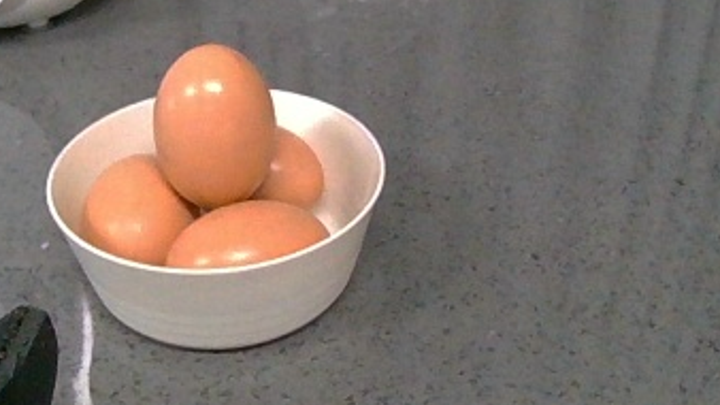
- how far is the hand from the egg at [211, 124] at the finger tips
A: 26 centimeters B: 18 centimeters
- B
- Would the hand remain short of the white bowl at [218, 290] following a 20 centimeters forward move along its axis?
A: Yes B: No
- B
- The white bowl at [218, 290], relative to the gripper: left side or right side?
A: right B: left
- B
